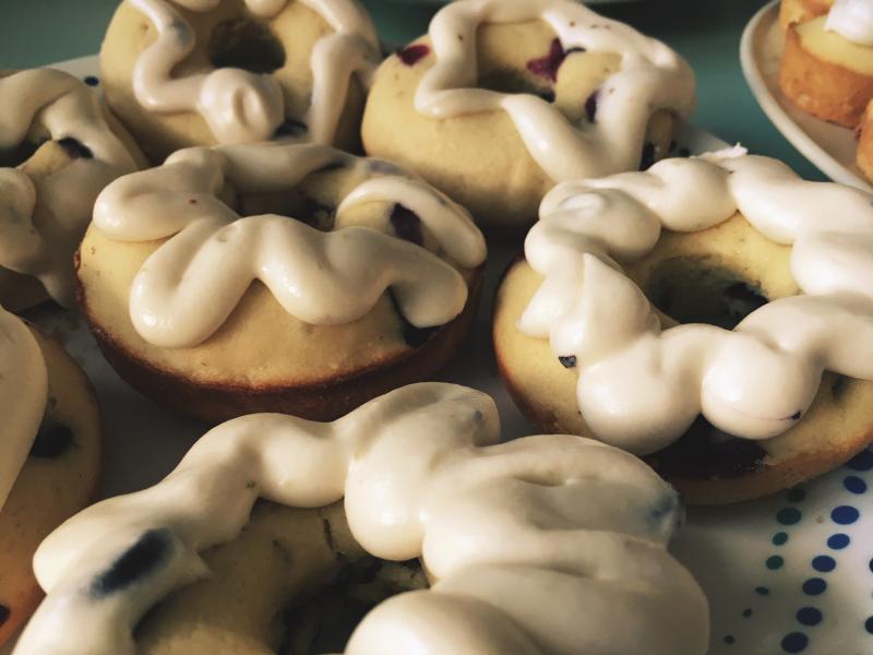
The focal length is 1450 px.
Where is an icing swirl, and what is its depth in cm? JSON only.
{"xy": [277, 243], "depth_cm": 27.1}
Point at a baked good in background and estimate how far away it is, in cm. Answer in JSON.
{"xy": [277, 278], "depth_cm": 27.1}
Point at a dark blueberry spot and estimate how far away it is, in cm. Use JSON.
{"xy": [133, 563], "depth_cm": 22.7}
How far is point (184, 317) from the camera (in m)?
0.271
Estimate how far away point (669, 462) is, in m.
0.266
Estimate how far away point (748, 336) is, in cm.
26.0
